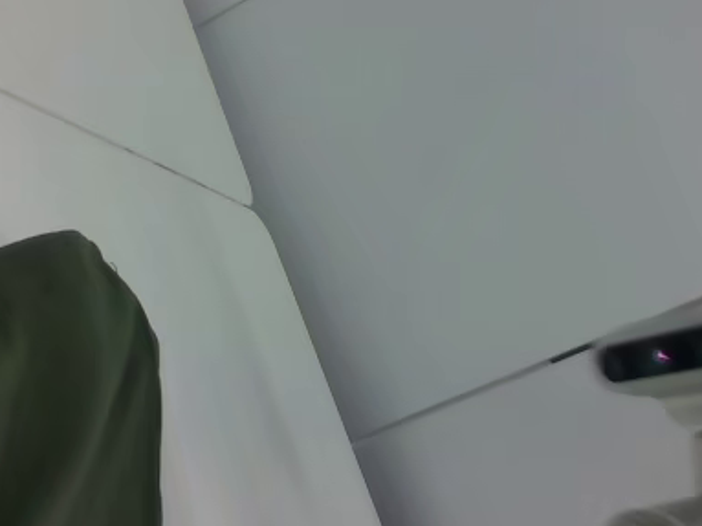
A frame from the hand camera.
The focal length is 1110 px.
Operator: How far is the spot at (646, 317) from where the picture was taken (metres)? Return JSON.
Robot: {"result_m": 0.82}
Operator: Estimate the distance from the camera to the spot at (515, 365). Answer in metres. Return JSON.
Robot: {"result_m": 0.84}
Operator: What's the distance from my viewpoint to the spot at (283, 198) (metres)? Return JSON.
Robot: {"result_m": 0.91}
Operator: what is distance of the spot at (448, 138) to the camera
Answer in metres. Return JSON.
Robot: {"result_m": 0.87}
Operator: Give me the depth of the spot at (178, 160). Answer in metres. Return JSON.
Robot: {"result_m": 0.76}
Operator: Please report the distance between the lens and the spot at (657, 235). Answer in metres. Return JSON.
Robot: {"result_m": 0.82}
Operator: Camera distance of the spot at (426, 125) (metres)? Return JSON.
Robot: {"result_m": 0.88}
